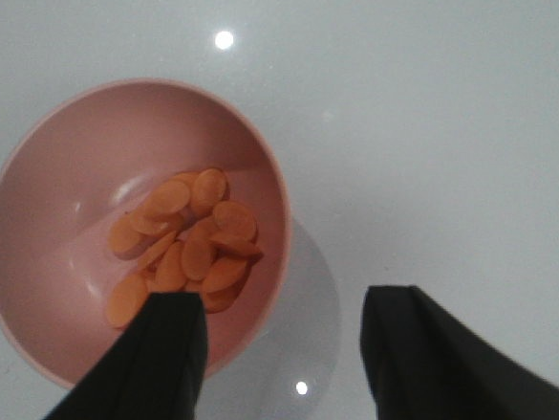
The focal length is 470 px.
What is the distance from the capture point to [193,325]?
0.10 metres

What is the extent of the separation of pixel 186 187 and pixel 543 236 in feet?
0.59

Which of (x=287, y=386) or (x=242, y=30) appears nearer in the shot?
(x=287, y=386)

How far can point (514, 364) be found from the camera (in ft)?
0.27

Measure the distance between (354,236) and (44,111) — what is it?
7.69 inches

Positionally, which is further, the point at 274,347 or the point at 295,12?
the point at 295,12

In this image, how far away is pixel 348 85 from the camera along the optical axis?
0.26m

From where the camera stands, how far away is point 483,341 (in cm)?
8.8

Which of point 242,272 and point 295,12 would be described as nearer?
point 242,272

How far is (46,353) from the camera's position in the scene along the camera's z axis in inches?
7.90

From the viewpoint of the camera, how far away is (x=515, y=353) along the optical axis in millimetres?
232

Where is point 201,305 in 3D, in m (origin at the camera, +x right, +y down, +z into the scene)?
(-0.018, 0.022, 0.107)

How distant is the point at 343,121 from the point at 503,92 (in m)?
0.08

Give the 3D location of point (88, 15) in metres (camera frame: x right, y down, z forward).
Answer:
(-0.118, -0.119, 0.286)

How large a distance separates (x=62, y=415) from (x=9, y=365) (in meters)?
0.21

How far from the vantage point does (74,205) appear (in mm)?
233

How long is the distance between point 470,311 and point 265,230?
0.11 metres

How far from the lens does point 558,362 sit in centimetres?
22.8

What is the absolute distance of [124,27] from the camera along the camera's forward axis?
0.926 ft

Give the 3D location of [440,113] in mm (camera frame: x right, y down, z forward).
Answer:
(86, -52, 253)

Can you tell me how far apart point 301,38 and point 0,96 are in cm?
18.4
